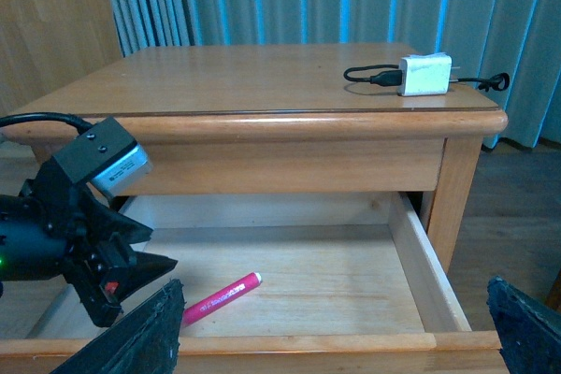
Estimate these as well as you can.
[request] which direction should the robot hand go, and how much, to face the marker at pixel (x=220, y=299) straight on
Use mm.
[reply] Left: 96 mm, down: 224 mm.
[request] Is the white charger at pixel (x=423, y=73) rightward of where the gripper currently is?
[reply] Yes.
[request] Is the white charger at pixel (x=423, y=73) beyond where the jaws end up after a 750 mm advance along their pointing direction?
[reply] No.
[request] if the hand moves 550 mm straight ahead, does it still fall short of the marker at pixel (x=220, y=299)
[reply] No.
